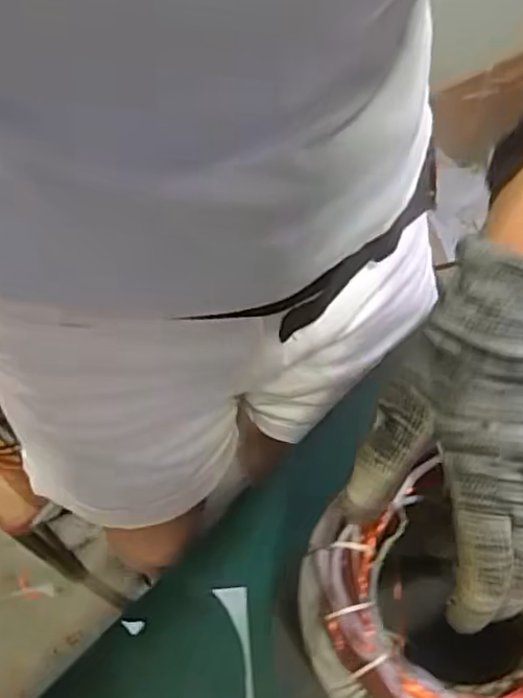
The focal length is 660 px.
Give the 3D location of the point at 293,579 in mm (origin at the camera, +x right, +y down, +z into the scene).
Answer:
(23, 165, 451)

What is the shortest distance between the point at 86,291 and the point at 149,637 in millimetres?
243

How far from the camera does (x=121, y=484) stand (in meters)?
0.54

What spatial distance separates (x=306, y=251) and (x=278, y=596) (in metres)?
0.24

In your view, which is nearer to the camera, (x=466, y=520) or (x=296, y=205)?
(x=466, y=520)

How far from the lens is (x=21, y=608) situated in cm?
111.5

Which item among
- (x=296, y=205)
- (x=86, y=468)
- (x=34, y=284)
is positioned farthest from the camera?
(x=86, y=468)

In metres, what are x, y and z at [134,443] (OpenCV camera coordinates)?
(-0.099, 0.076, 0.515)

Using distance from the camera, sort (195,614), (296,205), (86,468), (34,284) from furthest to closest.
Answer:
1. (86,468)
2. (195,614)
3. (34,284)
4. (296,205)

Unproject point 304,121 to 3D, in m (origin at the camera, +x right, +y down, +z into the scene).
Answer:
(0.019, -0.093, 0.295)

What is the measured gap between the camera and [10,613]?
3.646 ft

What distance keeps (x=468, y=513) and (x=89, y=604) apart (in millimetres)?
1019

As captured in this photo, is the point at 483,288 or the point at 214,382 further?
the point at 214,382

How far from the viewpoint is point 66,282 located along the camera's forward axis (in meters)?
0.36

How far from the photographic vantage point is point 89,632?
1.08 meters

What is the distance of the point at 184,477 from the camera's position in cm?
55.0

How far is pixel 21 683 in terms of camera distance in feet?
3.44

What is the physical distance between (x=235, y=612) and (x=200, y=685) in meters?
0.06

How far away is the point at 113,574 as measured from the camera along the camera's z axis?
44.62 inches

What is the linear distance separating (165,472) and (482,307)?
35.8cm

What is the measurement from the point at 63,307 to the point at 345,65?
19.9 centimetres

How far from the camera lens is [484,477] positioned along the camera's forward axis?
9.28 inches

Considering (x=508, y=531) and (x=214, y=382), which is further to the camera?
(x=214, y=382)
